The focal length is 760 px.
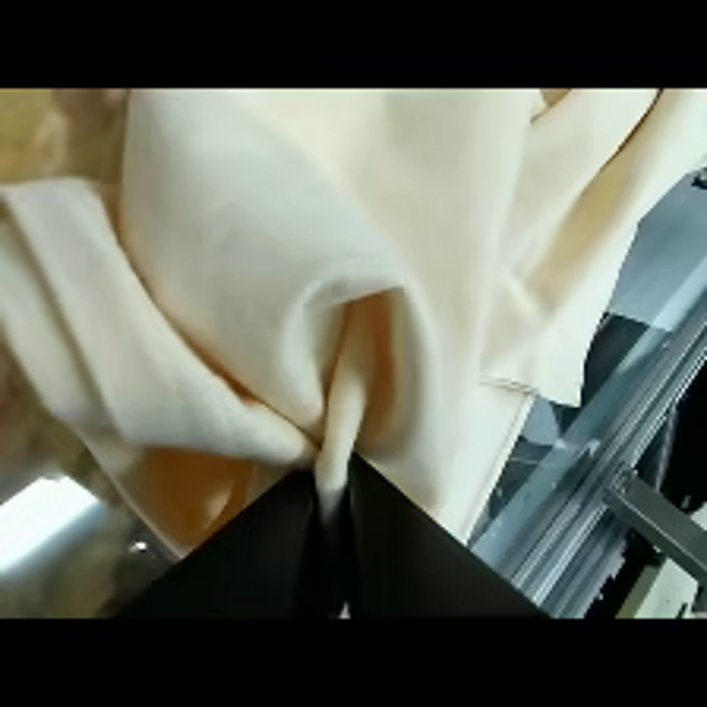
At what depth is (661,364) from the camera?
636 mm

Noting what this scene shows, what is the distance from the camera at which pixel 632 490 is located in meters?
0.556

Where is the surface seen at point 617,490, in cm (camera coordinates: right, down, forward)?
(21.0, 9.2, 55.5)

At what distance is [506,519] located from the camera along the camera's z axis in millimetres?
456

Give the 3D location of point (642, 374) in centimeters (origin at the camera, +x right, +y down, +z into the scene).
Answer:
(24.8, 0.7, 60.2)

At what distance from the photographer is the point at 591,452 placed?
1.853 feet

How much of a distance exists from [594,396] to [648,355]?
11.4 centimetres

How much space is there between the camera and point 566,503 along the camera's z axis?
1.828ft

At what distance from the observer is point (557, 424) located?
1.560 feet

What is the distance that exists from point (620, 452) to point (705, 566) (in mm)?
114

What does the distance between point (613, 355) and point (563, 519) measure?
12.4cm

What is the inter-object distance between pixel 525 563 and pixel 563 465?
0.072m

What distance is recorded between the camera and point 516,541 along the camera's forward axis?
1.644 ft

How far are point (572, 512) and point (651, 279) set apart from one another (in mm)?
177

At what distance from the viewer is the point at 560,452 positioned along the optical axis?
0.495 metres

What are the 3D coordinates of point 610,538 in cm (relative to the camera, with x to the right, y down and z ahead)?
(24.3, 14.9, 65.4)

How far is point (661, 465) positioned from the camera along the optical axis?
67.9cm

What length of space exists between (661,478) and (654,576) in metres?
0.110
